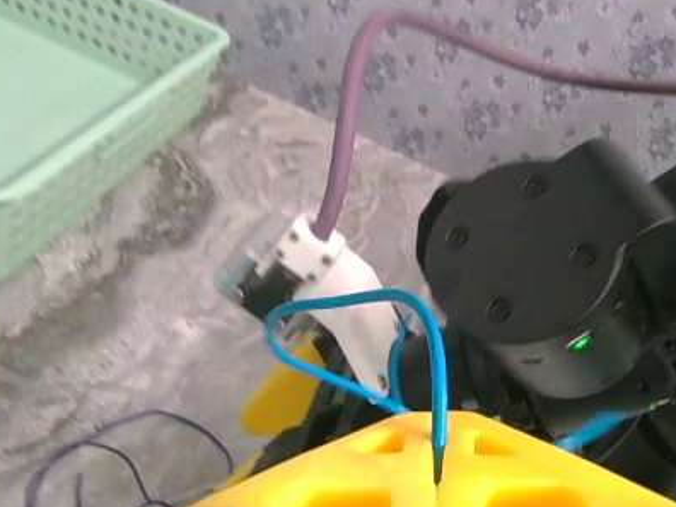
- If I'm looking through this camera, how far away is the point at (526, 267)? [inches] Answer in JSON.
- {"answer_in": 7.0}
- If I'm looking through this camera, how far away is the point at (82, 185)? [inches] Answer in JSON.
- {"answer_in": 17.9}
- If I'm looking through this camera, how far away is the point at (140, 135)? [inches] Answer in JSON.
- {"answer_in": 19.6}
- If I'm looking through this camera, how far away is the point at (620, 487)? [inches] Answer in JSON.
- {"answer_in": 2.7}
- If I'm looking through this camera, how far away is the point at (480, 314)? [inches] Answer in JSON.
- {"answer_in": 7.1}
